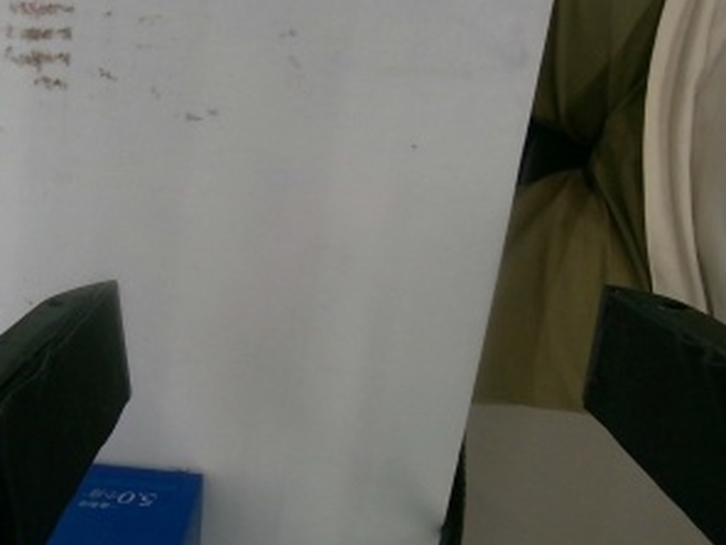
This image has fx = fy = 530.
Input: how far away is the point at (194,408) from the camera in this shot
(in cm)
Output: 27.0
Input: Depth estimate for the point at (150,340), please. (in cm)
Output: 26.0
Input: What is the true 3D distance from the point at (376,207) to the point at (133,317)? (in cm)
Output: 13.4
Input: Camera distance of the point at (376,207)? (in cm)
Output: 26.5
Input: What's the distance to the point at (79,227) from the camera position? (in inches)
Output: 9.7
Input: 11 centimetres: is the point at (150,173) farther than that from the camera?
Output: Yes.
